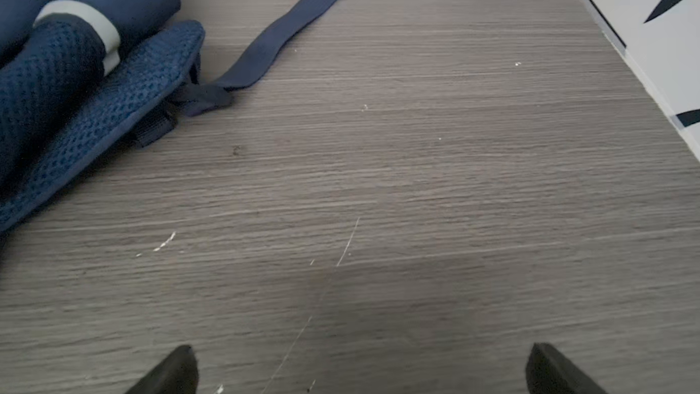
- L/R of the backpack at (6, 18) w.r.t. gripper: Left.
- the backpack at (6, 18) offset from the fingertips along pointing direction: 0.116 meters.
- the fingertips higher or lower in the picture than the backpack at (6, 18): Lower.
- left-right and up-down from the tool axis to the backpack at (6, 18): 0.183 meters to the left, 0.073 meters up.
